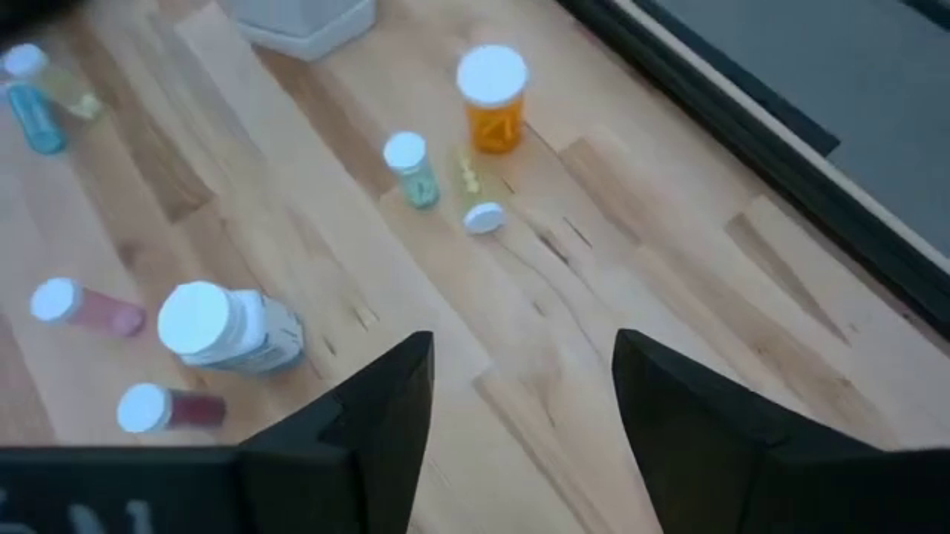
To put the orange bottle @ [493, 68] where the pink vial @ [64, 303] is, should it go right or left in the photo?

left

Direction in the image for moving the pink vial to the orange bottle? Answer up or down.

up

